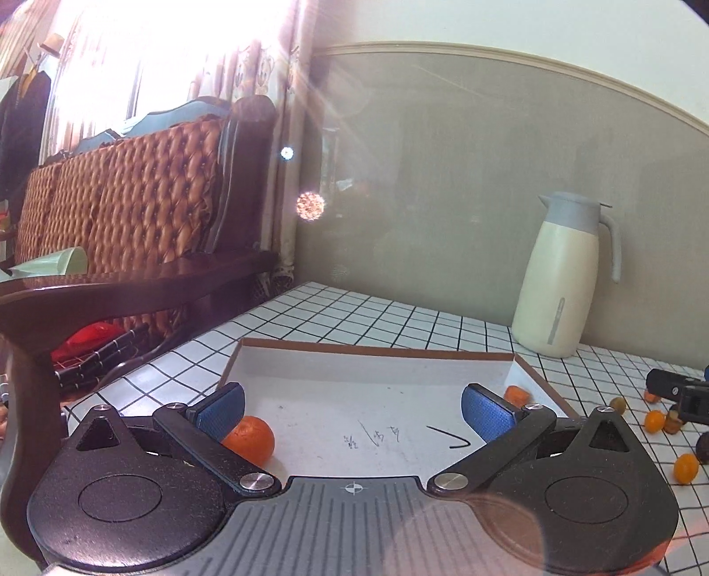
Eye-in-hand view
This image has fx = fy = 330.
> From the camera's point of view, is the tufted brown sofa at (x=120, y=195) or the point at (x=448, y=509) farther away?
The tufted brown sofa at (x=120, y=195).
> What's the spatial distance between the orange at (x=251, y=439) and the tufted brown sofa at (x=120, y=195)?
30.8 inches.
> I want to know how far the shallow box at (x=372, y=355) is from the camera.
14.1 inches.
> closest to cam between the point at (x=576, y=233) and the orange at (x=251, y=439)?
The orange at (x=251, y=439).
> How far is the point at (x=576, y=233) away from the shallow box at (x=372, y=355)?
14.8 inches.
